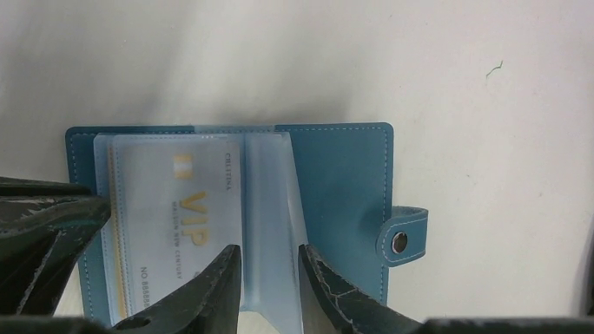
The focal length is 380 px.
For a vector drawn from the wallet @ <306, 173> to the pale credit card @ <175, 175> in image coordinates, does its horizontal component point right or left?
left

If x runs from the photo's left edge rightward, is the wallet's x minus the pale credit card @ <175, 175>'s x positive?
yes

